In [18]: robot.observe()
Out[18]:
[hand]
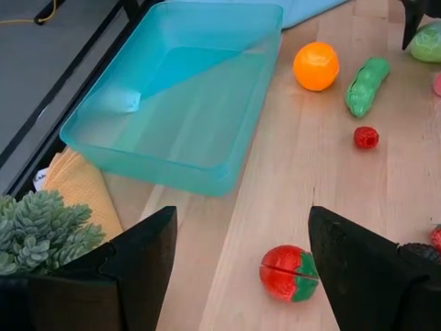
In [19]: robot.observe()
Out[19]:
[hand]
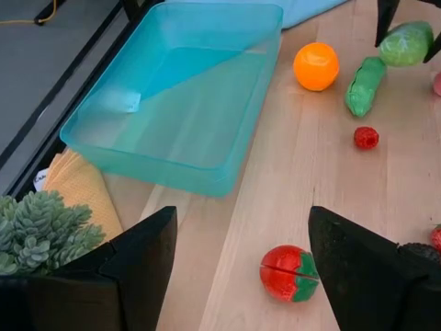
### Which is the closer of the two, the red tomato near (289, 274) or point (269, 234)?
the red tomato near (289, 274)

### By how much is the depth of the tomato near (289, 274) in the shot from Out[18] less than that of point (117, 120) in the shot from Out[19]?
16.6 cm

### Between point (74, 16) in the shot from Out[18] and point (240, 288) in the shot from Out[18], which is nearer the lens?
point (240, 288) in the shot from Out[18]

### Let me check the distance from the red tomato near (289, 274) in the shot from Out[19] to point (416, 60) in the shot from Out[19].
about 27.3 cm

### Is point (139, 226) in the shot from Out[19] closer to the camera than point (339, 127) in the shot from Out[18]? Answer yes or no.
yes

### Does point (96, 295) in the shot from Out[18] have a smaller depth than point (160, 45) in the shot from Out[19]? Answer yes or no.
yes

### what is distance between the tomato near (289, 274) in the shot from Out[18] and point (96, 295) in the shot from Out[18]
about 19.9 cm

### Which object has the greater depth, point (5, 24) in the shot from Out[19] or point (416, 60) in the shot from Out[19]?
point (5, 24) in the shot from Out[19]

